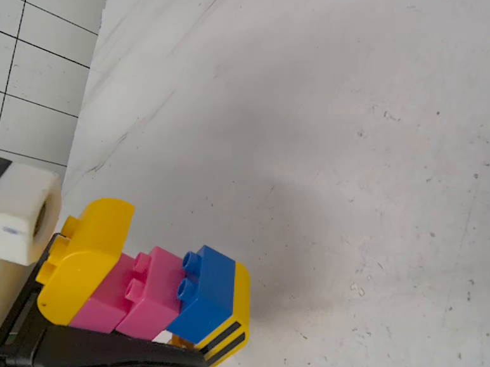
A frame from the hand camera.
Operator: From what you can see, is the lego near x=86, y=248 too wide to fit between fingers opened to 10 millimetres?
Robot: yes
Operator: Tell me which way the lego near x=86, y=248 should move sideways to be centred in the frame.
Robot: right
